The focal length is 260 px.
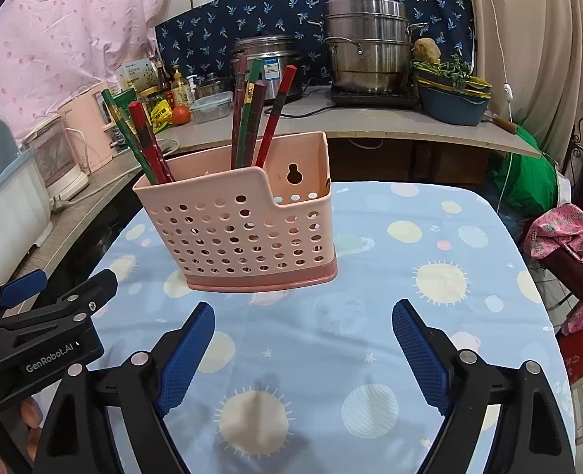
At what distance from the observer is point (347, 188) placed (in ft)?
1.35

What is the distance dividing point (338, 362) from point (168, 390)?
0.576ft

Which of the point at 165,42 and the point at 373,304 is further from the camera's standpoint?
the point at 165,42

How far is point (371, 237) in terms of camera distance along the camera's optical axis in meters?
0.32

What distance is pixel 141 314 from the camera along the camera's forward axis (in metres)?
0.28

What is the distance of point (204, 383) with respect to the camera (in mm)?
206

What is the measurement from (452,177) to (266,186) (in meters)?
0.72

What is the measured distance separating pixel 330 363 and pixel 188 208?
18.7cm

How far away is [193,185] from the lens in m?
0.20

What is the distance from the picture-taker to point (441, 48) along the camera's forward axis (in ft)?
2.23

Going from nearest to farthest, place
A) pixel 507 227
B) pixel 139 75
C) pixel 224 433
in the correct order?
1. pixel 224 433
2. pixel 507 227
3. pixel 139 75

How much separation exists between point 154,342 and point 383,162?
697 mm

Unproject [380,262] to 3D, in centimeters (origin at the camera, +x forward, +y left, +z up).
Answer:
(28.5, -10.3, -2.9)

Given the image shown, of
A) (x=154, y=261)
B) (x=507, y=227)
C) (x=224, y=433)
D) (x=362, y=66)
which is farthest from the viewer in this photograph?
(x=507, y=227)

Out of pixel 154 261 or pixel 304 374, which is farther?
pixel 154 261

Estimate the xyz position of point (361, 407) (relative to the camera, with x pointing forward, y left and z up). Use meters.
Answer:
(0.170, -0.056, -0.140)

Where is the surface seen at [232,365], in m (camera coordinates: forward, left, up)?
(0.218, 0.057, -0.122)

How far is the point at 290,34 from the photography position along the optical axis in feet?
2.74

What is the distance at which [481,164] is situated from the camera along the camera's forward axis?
0.62m

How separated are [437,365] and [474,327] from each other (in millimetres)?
199

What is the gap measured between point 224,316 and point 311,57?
1.09 metres

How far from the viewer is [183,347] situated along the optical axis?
7.8cm

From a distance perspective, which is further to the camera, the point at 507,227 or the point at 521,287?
the point at 507,227
